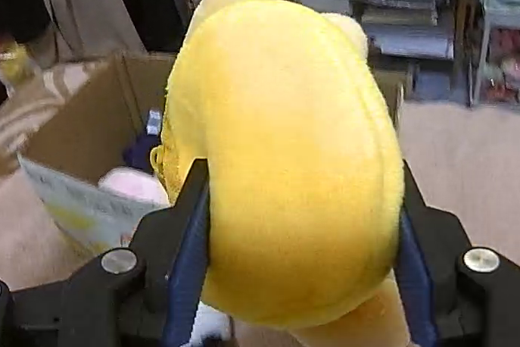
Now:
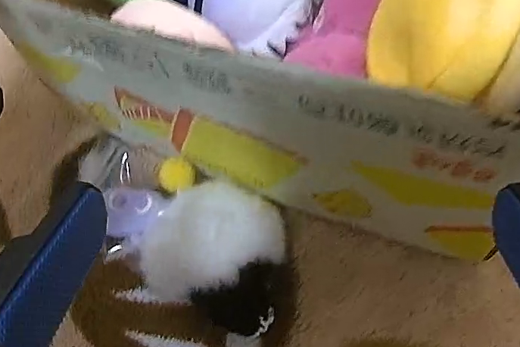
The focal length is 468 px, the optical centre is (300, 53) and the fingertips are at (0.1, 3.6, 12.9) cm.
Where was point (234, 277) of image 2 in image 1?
[200, 344]
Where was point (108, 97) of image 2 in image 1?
[114, 239]
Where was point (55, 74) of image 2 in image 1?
[76, 226]
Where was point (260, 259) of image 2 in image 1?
[214, 335]
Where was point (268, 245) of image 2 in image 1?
[219, 326]
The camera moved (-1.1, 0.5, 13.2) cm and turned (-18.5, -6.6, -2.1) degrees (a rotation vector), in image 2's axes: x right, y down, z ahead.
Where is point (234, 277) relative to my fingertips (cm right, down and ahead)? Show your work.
In image 1: (200, 344)
Lens distortion: too large to triangulate
Estimated depth ≈ 15.8 cm
Right of the camera ≈ -2.4 cm
Down from the camera ≈ 8.3 cm
Offset = (right, down, depth) − fingertips = (-2.4, 8.3, 15.8) − (0.1, 3.6, 12.9) = (-2.5, 4.7, 2.9) cm
Between the fingers? no
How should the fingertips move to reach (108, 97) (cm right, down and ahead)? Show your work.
In image 1: (114, 239)
Lens distortion: too large to triangulate
Estimated depth ≈ 19.0 cm
Right of the camera ≈ -8.3 cm
Down from the camera ≈ 1.9 cm
Offset = (right, down, depth) − fingertips = (-8.3, 1.9, 19.0) − (0.1, 3.6, 12.9) = (-8.4, -1.7, 6.1) cm
Between the fingers? no
